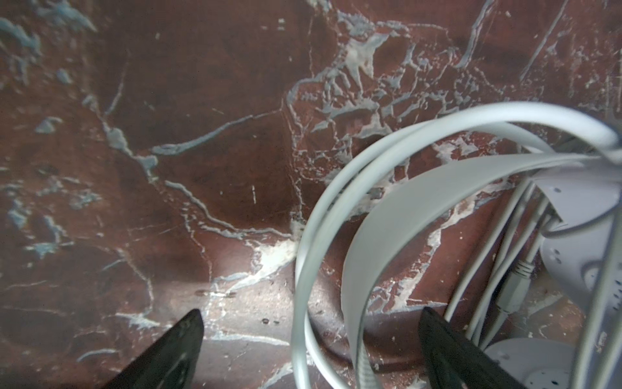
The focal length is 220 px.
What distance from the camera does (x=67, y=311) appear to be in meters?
0.102

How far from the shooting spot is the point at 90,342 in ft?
0.351

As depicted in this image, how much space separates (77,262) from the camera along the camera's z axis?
0.099 metres

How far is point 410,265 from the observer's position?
13.6cm

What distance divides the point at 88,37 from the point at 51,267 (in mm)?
94

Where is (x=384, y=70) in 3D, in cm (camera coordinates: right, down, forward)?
(3.8, -5.8, 11.0)

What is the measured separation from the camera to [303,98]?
0.105 meters

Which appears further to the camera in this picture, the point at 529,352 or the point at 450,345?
the point at 529,352

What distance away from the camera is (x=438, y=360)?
0.075 metres

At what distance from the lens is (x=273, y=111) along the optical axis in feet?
0.340

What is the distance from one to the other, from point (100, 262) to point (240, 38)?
0.377 feet

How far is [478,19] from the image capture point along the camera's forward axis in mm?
115

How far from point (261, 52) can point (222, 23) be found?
0.019m

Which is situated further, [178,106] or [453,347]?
[178,106]

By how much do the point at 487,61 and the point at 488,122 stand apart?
0.069 meters

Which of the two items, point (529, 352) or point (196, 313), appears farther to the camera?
point (529, 352)

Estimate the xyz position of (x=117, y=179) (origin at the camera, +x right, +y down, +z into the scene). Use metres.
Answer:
(-0.086, -0.006, 0.096)

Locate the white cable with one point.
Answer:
[300,269]
